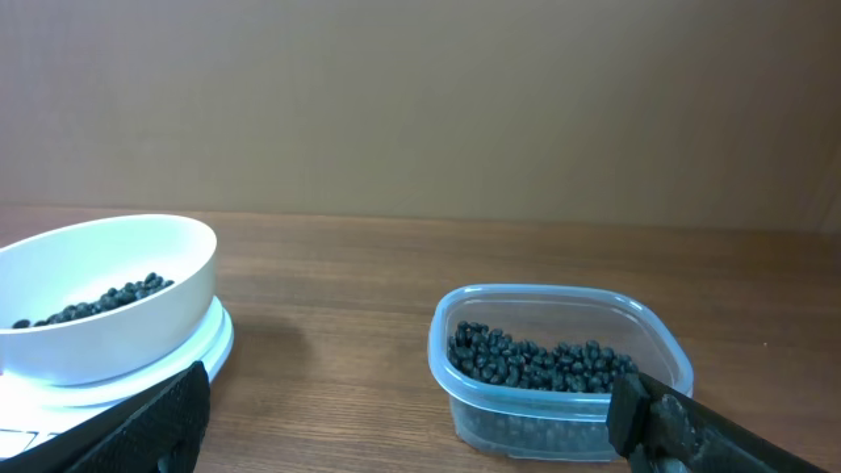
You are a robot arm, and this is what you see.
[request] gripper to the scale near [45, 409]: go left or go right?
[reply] Left.
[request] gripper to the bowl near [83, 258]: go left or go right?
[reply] Left.
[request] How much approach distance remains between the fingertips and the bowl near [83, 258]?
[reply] 25 cm.
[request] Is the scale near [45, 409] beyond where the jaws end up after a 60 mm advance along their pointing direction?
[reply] Yep.
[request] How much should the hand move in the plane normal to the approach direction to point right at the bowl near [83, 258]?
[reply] Left by 29 cm, then down by 10 cm.
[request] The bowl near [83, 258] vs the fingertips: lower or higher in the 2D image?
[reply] Higher.
